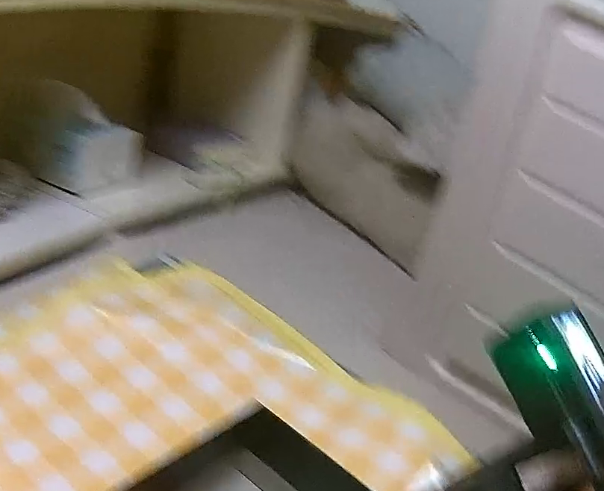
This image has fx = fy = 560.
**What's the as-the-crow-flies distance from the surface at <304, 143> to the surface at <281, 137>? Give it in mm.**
40

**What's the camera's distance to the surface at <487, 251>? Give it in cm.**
52.3

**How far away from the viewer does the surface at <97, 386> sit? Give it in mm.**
400

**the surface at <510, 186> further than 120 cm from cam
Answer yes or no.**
no

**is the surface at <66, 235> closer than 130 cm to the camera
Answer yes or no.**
yes

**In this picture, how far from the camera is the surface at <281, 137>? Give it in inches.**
34.1

